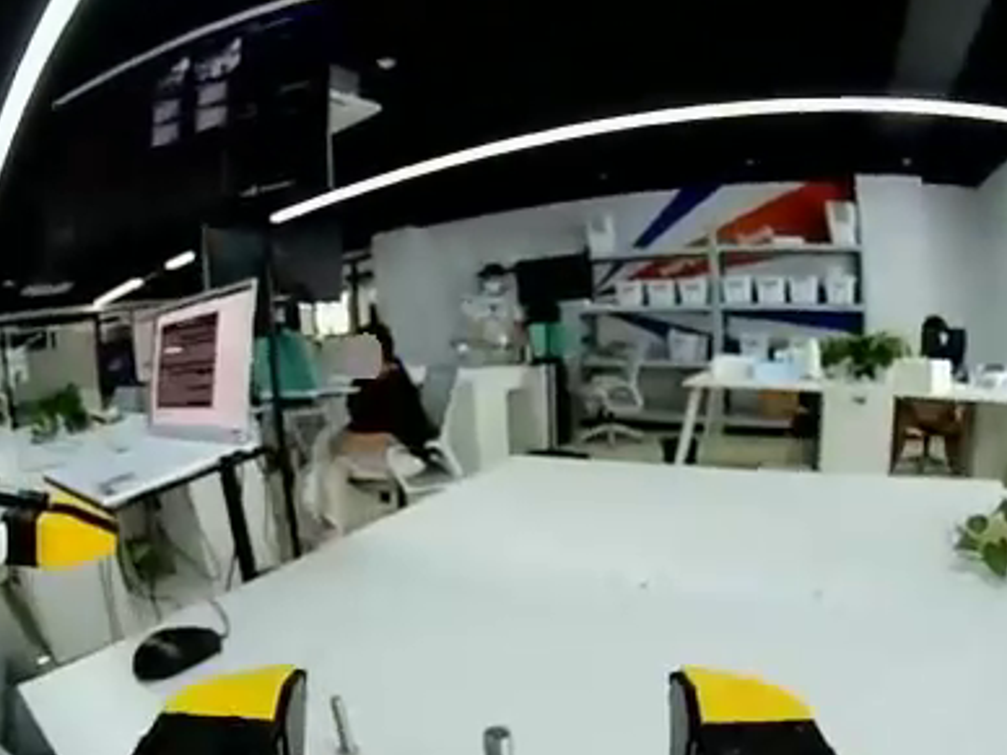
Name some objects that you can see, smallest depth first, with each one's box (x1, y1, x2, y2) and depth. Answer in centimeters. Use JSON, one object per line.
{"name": "black computer mouse", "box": [132, 625, 223, 680], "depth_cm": 48.2}
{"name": "computer monitor", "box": [132, 280, 257, 441], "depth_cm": 83.5}
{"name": "green potted plant", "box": [820, 332, 908, 379], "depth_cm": 262.6}
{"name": "white storage bin", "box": [825, 200, 859, 246], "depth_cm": 384.8}
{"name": "white storage bin", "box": [823, 272, 856, 306], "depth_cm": 395.5}
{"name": "white storage bin", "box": [753, 275, 789, 306], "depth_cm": 437.1}
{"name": "white storage bin", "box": [667, 330, 709, 363], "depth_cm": 496.6}

